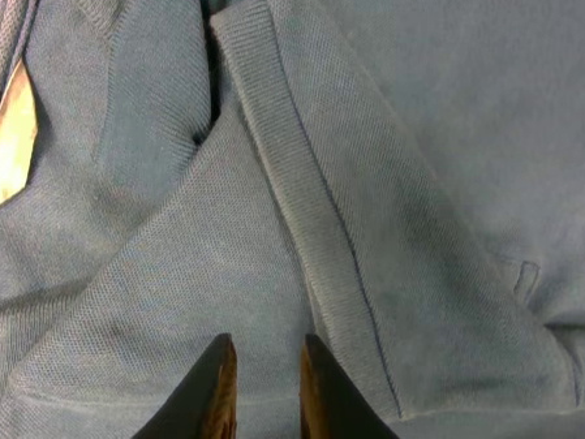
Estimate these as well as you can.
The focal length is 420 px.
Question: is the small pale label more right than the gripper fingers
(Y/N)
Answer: N

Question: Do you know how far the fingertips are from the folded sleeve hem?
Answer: about 6.6 centimetres

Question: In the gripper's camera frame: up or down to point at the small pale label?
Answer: up

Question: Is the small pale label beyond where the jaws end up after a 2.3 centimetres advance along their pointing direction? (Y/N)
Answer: Y

